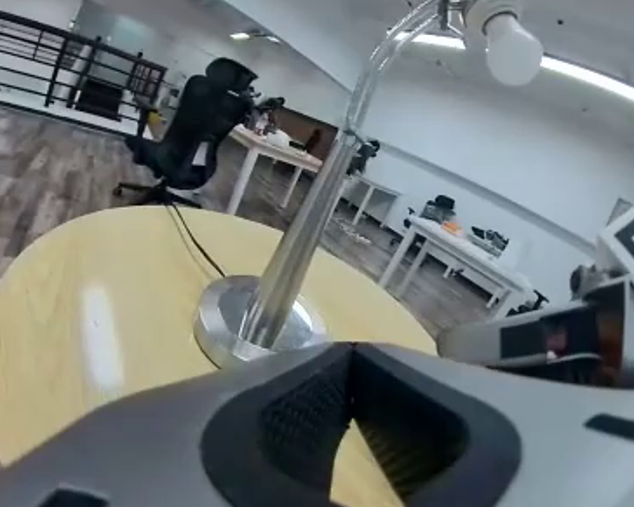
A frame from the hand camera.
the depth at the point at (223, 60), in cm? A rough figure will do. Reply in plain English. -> The point at (223, 60) is at a depth of 119 centimeters.
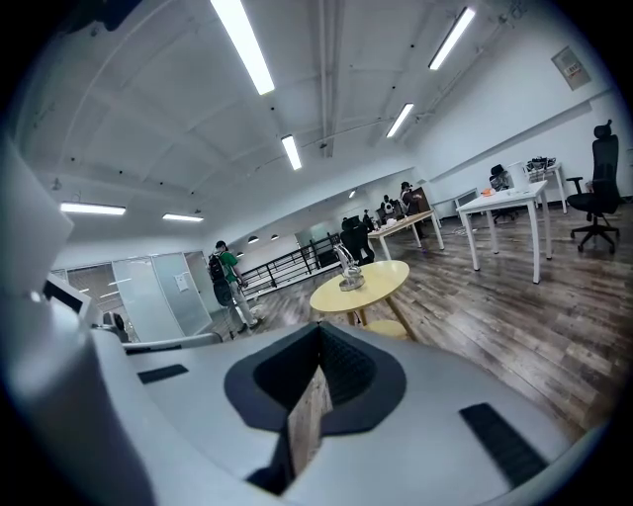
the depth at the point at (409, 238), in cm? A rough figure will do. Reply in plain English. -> The point at (409, 238) is at a depth of 401 centimeters.
